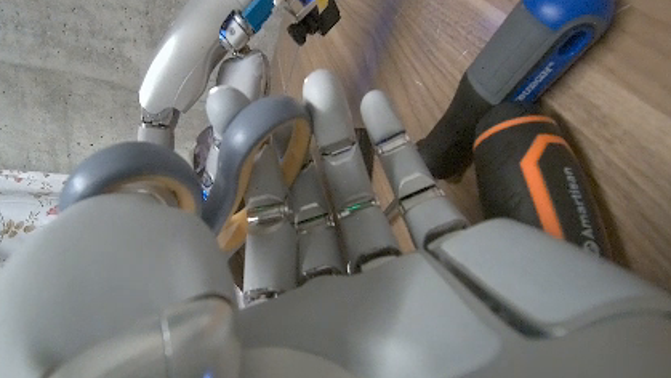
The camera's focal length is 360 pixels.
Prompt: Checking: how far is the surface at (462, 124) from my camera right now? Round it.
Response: Somewhere near 21 cm.

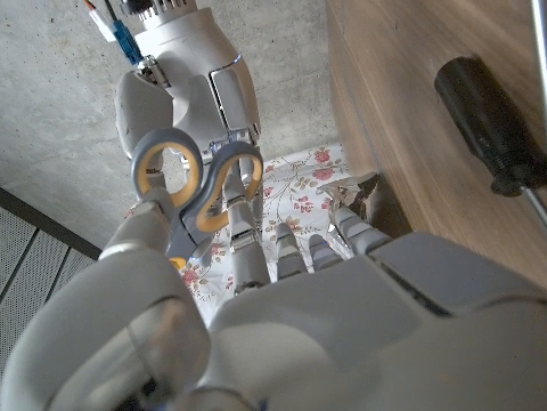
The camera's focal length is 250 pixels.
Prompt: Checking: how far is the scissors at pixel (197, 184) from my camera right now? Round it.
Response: Somewhere near 18 cm.

